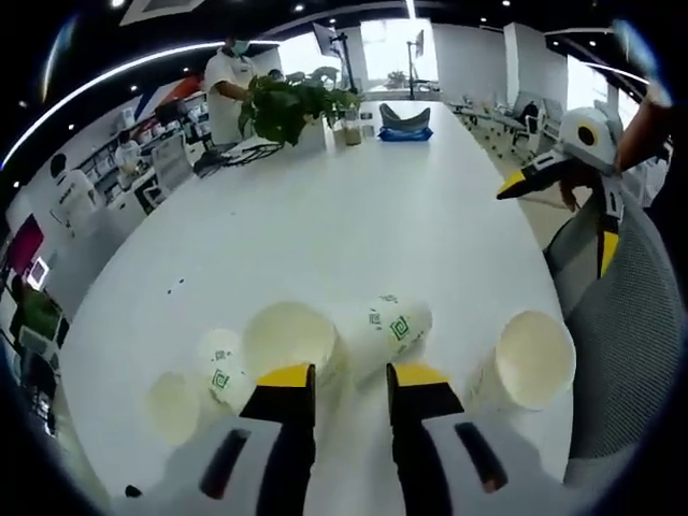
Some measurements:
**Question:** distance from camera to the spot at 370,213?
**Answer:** Looks like 38.8cm.

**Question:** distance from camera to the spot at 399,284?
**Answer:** Looks like 27.4cm.

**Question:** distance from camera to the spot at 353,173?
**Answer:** Looks like 51.4cm.

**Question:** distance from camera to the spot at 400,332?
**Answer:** Looks like 17.6cm.

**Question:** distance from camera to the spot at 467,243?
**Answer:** Looks like 30.5cm.

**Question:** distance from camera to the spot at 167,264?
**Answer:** Looks like 38.3cm.

